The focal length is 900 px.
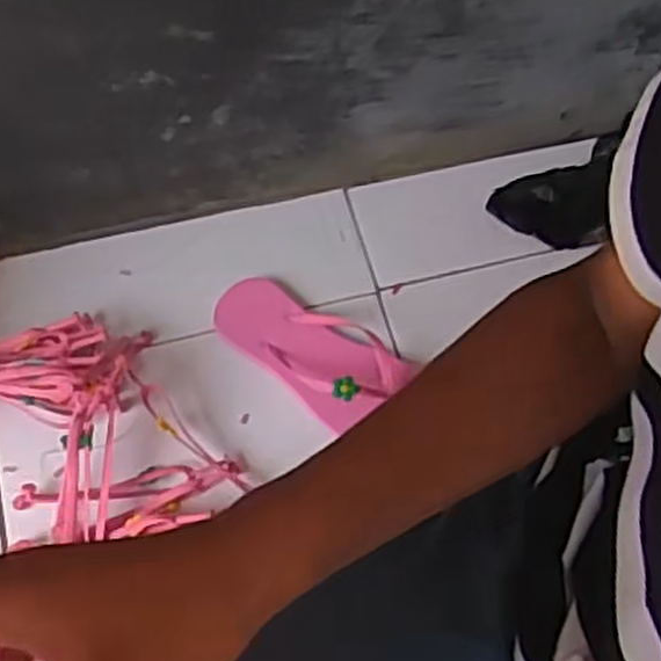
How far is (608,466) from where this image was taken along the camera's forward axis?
500mm

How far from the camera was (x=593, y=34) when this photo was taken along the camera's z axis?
33.09 inches

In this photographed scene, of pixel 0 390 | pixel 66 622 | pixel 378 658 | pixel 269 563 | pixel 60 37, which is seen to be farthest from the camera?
pixel 0 390

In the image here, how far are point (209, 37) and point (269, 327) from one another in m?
0.265

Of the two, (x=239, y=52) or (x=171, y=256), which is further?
(x=171, y=256)

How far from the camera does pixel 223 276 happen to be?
0.893m

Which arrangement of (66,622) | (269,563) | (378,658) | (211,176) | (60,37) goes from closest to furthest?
(66,622), (269,563), (378,658), (60,37), (211,176)

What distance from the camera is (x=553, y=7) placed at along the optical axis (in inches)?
31.48

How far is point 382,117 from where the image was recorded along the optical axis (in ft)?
2.850

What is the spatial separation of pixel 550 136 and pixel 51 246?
20.59 inches

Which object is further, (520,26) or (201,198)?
(201,198)

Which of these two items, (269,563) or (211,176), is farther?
(211,176)

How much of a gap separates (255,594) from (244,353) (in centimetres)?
54.4

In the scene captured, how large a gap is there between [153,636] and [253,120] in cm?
60.9

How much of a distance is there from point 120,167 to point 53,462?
0.914 ft

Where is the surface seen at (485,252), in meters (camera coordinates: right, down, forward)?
(0.154, -0.078, 0.913)

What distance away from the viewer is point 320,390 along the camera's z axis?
2.613ft

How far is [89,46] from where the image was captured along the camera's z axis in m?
0.712

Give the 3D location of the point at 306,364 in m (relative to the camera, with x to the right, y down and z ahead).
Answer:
(-0.022, 0.032, 0.837)

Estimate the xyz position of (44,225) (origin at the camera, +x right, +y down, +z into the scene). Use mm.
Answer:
(-279, -102, 874)

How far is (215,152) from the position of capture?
85.1 cm

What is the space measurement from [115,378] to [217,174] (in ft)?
0.752

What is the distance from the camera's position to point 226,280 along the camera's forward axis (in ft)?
2.922
